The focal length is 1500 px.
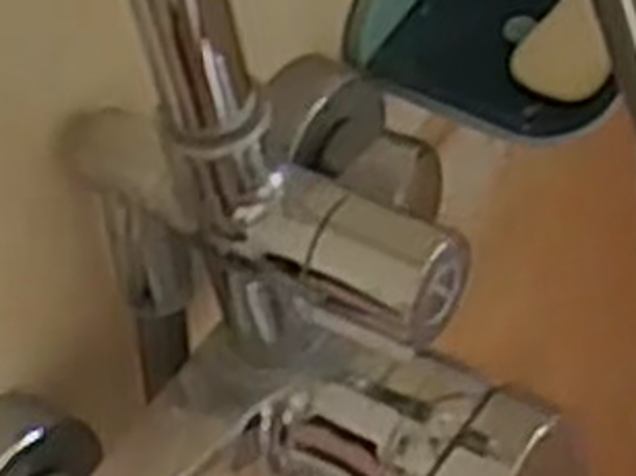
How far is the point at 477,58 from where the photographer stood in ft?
1.717

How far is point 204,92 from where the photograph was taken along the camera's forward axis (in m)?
0.354

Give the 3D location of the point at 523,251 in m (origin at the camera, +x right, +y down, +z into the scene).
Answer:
(0.101, 0.007, 0.740)

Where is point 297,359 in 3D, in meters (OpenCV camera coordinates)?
(-0.005, 0.034, 0.426)

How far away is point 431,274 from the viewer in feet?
1.173

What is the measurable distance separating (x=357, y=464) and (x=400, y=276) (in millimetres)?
81

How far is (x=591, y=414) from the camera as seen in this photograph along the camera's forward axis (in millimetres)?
979

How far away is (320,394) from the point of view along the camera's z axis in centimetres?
41.5

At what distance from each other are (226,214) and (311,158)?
0.112 metres

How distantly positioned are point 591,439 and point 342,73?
60.8cm

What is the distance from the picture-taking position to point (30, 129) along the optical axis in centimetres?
39.7

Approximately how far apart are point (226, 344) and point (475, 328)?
0.349 meters

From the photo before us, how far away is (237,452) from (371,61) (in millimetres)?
153

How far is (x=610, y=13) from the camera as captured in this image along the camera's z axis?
0.364 meters

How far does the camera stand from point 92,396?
46.4 centimetres

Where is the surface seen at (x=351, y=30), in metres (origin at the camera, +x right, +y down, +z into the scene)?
(0.011, -0.071, 0.510)

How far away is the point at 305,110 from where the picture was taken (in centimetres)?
48.2
